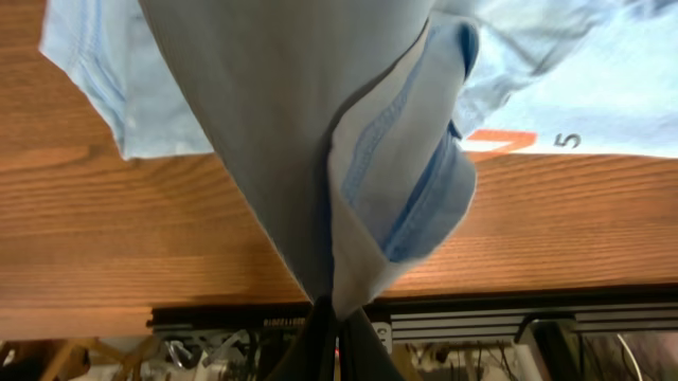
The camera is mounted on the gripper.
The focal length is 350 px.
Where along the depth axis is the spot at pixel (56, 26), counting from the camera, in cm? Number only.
17.6
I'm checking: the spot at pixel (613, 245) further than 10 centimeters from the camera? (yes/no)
yes
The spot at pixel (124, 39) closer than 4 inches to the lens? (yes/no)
no
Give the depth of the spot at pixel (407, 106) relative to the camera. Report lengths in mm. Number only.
163
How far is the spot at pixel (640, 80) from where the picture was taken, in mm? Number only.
190
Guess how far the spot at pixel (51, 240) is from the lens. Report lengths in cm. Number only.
29.5
